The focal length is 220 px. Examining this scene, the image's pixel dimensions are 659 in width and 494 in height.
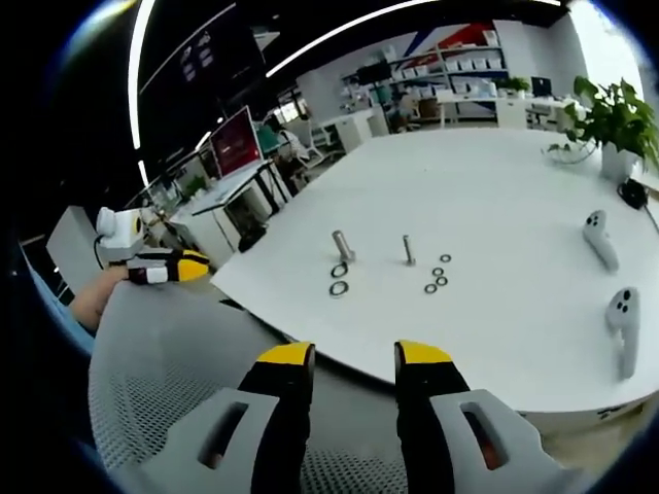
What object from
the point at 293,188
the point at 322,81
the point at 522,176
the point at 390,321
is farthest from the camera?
the point at 322,81

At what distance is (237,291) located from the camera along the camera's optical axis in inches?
18.94

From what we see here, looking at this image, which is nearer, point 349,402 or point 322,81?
point 349,402

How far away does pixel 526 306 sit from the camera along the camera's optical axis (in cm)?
21.4

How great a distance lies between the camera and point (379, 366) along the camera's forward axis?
244 millimetres

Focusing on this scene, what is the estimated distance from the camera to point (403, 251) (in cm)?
39.1

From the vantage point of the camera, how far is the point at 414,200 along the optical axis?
1.689ft

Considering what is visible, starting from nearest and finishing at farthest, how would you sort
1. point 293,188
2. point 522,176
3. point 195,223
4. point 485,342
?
point 485,342, point 522,176, point 195,223, point 293,188

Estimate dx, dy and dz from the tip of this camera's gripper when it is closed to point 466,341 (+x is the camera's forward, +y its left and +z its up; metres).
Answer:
(0.096, -0.140, -0.063)

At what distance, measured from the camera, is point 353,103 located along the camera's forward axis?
5147 mm

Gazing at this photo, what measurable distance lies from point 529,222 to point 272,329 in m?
0.548

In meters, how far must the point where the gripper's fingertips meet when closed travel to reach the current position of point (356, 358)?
0.166

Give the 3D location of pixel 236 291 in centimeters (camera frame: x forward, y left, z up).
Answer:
(48.2, 27.1, -11.2)

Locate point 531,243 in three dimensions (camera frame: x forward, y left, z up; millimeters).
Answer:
(280, -327, 5)

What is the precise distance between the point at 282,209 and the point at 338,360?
637 millimetres

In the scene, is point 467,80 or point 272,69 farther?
point 272,69

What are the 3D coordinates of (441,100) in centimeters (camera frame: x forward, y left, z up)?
(219.6, -125.8, 193.0)

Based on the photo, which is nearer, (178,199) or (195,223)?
(195,223)

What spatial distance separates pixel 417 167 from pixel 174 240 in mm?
4106

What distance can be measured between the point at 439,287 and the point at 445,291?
1.3cm

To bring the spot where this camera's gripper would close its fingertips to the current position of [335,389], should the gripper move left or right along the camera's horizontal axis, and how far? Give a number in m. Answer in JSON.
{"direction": "left", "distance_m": 0.025}

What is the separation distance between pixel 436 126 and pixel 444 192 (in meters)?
4.666

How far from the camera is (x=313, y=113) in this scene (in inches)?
224.50

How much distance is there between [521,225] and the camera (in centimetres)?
31.8

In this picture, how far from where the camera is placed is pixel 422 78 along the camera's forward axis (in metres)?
4.014

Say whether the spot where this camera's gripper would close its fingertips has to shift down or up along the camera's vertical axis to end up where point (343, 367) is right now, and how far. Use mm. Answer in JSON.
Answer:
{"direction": "down", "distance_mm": 109}

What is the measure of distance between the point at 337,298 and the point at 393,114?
464.0cm
